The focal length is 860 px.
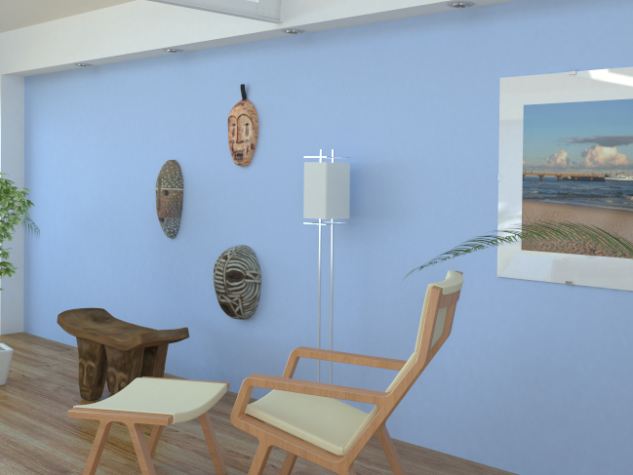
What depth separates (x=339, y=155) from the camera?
480 cm

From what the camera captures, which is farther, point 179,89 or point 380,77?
point 179,89

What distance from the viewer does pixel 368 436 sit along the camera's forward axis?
127 inches

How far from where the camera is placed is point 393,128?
450 centimetres

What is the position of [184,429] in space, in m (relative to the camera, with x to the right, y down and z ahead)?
(-0.70, 1.03, 4.80)

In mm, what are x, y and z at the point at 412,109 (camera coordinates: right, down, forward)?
(491, -656, 4397)

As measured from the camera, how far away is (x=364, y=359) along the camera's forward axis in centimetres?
381

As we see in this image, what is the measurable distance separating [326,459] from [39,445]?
1.92 metres

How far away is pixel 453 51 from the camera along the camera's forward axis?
4.19 metres

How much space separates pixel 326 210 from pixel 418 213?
0.49 m

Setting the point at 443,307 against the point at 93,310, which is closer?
the point at 443,307

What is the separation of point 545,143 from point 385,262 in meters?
1.16

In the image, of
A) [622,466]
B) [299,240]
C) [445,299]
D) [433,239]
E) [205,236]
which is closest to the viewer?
[445,299]

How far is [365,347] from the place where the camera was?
4.72 m

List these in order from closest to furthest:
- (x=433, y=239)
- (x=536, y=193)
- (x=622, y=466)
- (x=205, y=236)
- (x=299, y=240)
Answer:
1. (x=622, y=466)
2. (x=536, y=193)
3. (x=433, y=239)
4. (x=299, y=240)
5. (x=205, y=236)

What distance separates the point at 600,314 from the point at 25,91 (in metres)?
5.63

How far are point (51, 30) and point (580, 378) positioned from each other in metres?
4.94

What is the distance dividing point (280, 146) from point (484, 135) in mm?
1496

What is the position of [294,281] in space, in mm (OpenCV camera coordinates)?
(-129, 256, 5129)

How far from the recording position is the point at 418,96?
14.3 ft

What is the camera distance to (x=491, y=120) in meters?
4.04

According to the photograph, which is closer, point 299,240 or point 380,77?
point 380,77

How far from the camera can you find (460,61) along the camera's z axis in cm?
416
